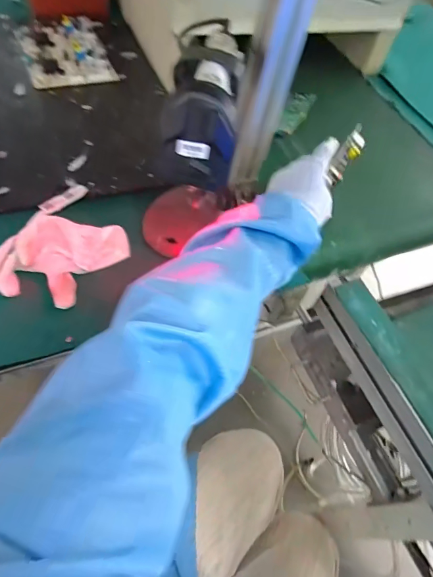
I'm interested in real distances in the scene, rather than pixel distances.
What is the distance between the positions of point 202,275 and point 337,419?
1.014ft

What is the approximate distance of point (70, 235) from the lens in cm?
44.3

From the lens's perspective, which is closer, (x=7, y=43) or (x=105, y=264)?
(x=105, y=264)

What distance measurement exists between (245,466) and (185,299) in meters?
0.401

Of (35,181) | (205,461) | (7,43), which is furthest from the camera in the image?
(7,43)

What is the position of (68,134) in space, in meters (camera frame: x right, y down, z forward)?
(-0.220, -0.230, 0.558)

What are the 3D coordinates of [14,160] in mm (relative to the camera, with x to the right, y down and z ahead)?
(-284, -180, 528)

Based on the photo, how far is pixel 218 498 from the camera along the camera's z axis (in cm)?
53.4

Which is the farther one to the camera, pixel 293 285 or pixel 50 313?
pixel 293 285

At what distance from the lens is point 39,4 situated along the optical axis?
71.2cm

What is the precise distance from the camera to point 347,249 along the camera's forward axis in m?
0.547

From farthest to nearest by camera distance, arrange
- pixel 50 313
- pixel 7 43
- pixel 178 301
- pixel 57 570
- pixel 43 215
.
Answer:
pixel 7 43
pixel 43 215
pixel 50 313
pixel 178 301
pixel 57 570

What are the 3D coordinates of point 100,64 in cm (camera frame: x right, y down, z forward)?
(-21.0, -40.5, 67.7)

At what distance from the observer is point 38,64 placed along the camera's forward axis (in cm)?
65.1

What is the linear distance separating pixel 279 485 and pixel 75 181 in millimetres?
562

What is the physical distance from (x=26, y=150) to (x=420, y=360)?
1.917ft

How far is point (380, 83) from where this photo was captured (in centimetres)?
79.6

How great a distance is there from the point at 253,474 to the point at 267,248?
388 millimetres

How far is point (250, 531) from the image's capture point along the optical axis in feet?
1.842

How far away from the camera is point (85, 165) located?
0.529m

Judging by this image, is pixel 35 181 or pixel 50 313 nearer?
pixel 50 313

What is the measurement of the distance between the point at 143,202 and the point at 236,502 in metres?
0.447

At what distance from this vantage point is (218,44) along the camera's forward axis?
375mm
